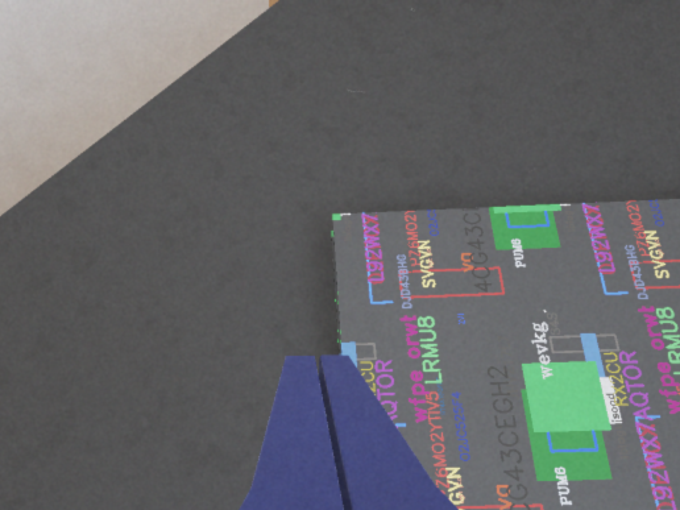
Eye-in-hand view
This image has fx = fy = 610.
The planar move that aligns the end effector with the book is 9.6 centimeters to the right and 2.9 centimeters down.
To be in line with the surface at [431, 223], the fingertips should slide 4.7 centimeters to the right.
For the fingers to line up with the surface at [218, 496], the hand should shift 2.6 centimeters to the left.
